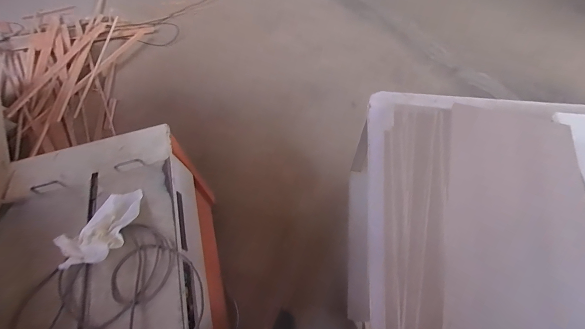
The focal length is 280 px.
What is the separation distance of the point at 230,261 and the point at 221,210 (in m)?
1.237

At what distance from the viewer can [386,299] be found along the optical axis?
2.200 feet

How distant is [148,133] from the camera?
1023mm

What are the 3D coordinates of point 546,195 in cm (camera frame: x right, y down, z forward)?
(55.3, 6.7, 60.2)

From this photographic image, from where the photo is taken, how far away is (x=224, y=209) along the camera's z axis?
2.548 m

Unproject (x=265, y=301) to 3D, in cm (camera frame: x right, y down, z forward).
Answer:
(-12.9, 65.5, 132.2)

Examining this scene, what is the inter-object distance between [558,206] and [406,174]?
309 millimetres

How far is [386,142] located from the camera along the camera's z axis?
2.826ft

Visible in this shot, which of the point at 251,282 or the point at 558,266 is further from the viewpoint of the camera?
the point at 251,282

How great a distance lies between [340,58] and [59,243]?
2506 mm

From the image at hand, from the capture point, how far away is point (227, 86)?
7.580 ft

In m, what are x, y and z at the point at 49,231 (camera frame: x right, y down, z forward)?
(-0.772, 0.213, 0.877)

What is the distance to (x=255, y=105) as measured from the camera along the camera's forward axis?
243.0 centimetres

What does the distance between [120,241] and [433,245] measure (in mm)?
837

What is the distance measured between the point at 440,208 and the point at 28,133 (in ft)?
7.580

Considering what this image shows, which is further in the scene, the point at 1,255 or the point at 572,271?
the point at 1,255

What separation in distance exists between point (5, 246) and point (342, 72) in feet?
8.091

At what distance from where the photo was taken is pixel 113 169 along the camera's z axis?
93.0cm

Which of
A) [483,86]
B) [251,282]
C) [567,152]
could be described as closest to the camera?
[567,152]

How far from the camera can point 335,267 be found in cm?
131.2

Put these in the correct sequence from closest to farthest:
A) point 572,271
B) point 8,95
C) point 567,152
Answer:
point 572,271, point 567,152, point 8,95

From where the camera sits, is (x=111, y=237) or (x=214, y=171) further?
(x=214, y=171)

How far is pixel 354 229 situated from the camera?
1.323 metres
